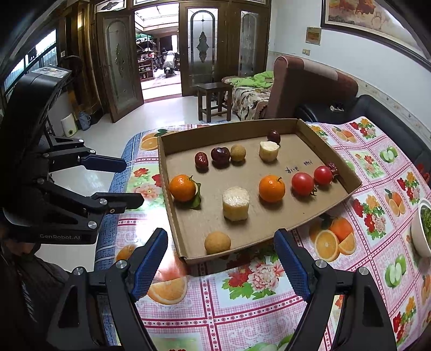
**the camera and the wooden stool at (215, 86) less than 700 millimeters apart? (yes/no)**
No

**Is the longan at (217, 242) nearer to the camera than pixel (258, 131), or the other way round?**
The longan at (217, 242)

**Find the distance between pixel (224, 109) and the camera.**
2068 millimeters

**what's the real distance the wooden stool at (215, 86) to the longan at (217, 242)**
1949 millimeters

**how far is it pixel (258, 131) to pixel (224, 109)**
1976 millimeters

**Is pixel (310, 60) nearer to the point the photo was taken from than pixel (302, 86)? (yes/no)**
No

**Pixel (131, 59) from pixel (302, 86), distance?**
2501 millimeters

